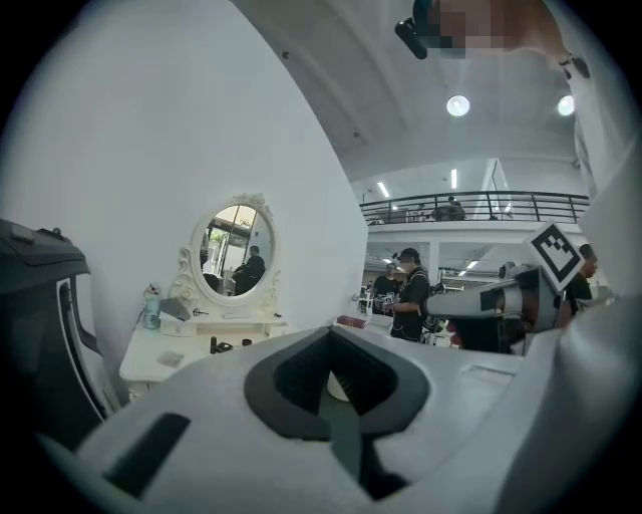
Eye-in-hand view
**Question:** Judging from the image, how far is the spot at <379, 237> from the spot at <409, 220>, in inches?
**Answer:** 36.0 in

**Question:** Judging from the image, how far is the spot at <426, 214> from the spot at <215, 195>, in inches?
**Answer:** 162.8 in

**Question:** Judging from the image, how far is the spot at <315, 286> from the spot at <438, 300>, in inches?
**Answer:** 52.1 in

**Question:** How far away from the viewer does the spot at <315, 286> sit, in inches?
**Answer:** 55.9 in

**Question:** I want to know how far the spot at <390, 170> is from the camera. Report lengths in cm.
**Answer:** 408.1 cm

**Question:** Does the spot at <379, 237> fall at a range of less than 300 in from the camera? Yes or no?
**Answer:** Yes

